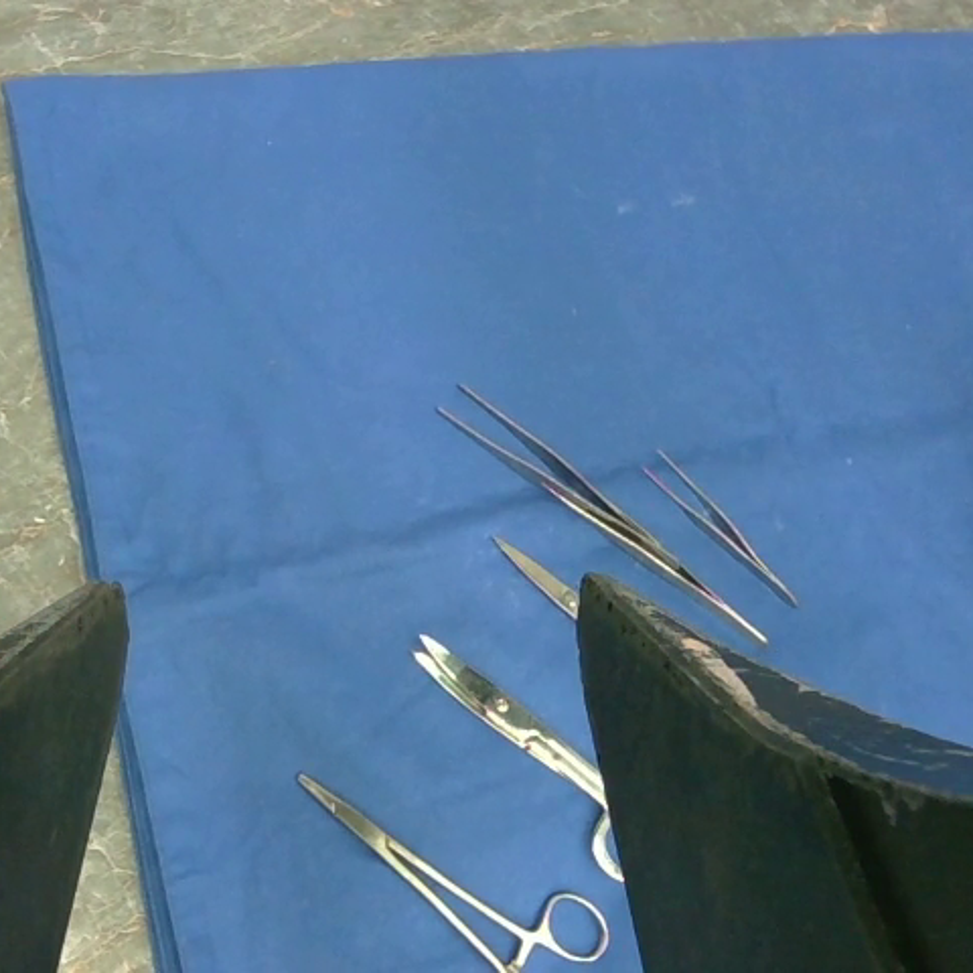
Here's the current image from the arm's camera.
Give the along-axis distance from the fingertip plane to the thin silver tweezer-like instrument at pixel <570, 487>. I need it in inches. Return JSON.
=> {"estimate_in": 7.7}
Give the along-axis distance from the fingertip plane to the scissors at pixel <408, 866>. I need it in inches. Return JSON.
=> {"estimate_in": 1.0}
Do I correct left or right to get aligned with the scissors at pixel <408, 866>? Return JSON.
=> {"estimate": "right"}
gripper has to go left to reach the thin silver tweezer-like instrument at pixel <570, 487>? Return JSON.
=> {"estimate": false}
